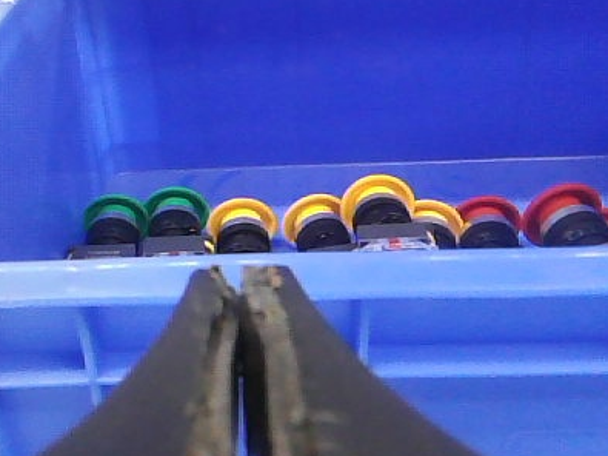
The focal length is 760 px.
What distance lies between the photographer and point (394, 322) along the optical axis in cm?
17.7

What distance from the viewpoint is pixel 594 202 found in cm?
40.0

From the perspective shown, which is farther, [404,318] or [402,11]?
[402,11]

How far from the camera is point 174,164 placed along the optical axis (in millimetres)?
504

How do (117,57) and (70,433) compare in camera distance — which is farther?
(117,57)

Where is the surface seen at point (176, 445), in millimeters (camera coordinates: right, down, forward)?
(-11, 19, 70)

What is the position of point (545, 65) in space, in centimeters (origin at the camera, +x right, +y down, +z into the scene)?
(14.8, -10.0, 47.5)

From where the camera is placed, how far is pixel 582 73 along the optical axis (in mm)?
480

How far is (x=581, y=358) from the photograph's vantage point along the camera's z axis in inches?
7.30

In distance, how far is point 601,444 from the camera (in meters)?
0.206

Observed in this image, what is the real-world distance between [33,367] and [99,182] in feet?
1.037

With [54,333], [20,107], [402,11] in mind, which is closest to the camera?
[54,333]

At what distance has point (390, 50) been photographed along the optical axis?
463 millimetres

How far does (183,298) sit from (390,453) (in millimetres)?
46

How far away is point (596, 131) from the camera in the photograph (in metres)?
0.506

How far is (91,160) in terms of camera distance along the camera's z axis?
1.522 ft

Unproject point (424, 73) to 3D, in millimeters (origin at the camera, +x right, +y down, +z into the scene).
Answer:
(75, -96, 473)

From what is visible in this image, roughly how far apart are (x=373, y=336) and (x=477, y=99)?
13.26 inches

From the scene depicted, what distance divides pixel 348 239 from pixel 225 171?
13.5 cm

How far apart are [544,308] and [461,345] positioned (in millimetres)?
20

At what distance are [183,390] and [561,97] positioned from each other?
17.89 inches

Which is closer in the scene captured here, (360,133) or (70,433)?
(70,433)

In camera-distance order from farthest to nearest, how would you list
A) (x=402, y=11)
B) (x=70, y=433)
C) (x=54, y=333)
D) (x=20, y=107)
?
(x=402, y=11) > (x=20, y=107) > (x=54, y=333) > (x=70, y=433)
